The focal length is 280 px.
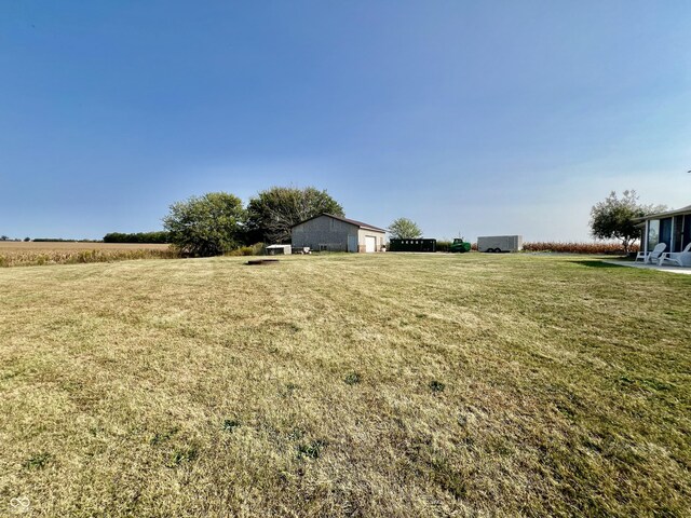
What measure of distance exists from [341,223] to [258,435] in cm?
2821

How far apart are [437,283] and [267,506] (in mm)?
7192

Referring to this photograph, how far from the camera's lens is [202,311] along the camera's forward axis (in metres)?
5.18

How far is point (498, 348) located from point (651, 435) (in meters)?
1.54

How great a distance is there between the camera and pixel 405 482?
1715 millimetres

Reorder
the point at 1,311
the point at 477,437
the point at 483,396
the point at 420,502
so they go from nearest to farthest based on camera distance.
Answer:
1. the point at 420,502
2. the point at 477,437
3. the point at 483,396
4. the point at 1,311

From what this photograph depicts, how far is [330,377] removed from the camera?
291cm

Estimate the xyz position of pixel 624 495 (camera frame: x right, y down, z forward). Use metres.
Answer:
(1.59, 1.35, 1.59)

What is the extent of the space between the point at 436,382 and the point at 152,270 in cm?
1254

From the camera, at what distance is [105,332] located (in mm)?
4086

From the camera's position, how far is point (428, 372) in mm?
2969

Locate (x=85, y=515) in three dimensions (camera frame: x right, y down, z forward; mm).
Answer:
(-1379, 1362, 1490)

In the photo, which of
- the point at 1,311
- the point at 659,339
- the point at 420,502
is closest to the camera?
the point at 420,502

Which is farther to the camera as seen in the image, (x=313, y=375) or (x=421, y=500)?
(x=313, y=375)

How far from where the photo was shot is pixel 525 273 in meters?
9.91

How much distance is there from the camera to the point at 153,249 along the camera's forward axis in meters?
25.1

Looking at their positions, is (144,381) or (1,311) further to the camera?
(1,311)

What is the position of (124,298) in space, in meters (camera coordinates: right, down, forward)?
(-4.84, 0.86, 6.15)

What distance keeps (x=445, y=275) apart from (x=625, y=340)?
6007 millimetres

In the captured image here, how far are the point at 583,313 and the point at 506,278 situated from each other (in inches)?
156

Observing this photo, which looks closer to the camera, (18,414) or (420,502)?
(420,502)

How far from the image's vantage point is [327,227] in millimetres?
30141

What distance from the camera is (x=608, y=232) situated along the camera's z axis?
29.7 meters
